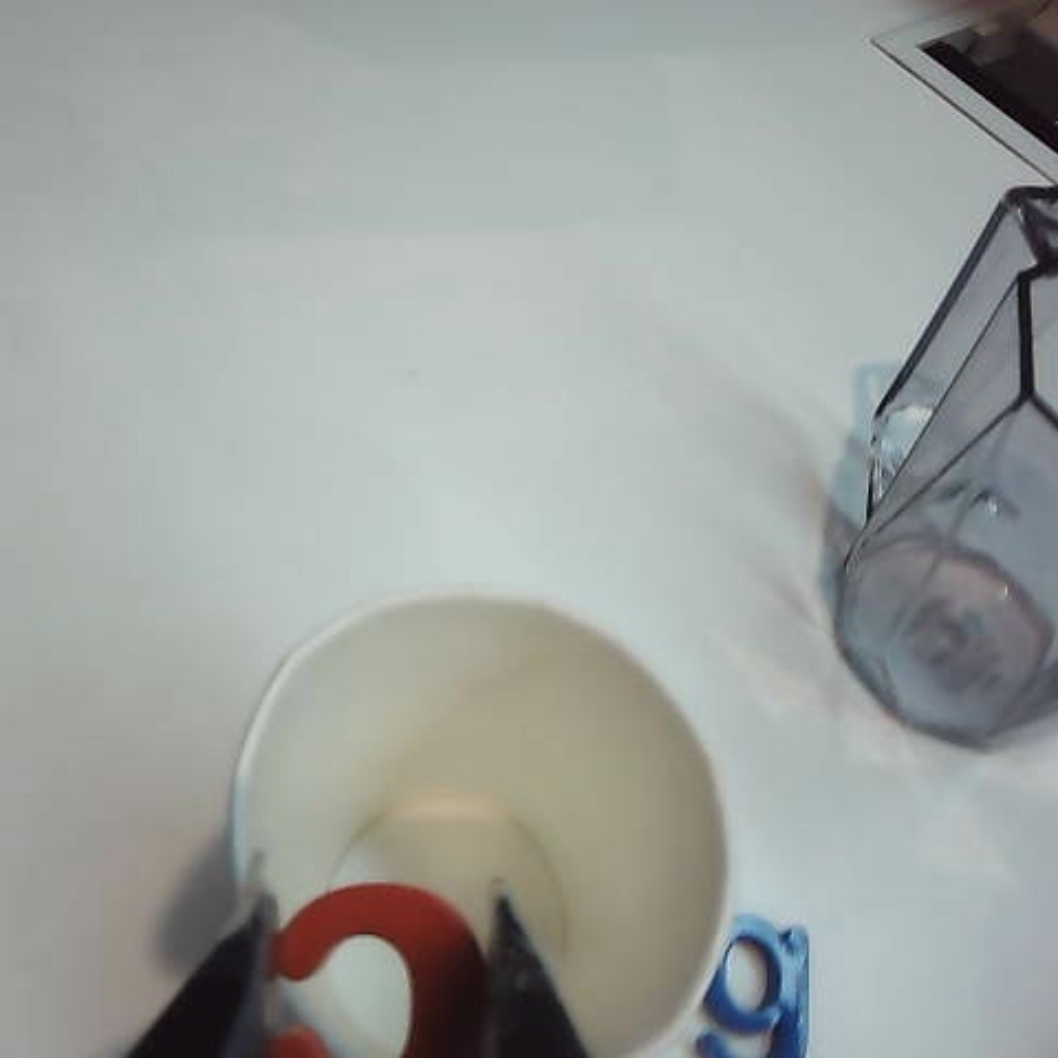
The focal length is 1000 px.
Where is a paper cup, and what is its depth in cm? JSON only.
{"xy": [448, 743], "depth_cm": 20.1}
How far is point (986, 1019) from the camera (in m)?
0.22
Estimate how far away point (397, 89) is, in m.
0.37
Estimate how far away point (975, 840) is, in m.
0.24
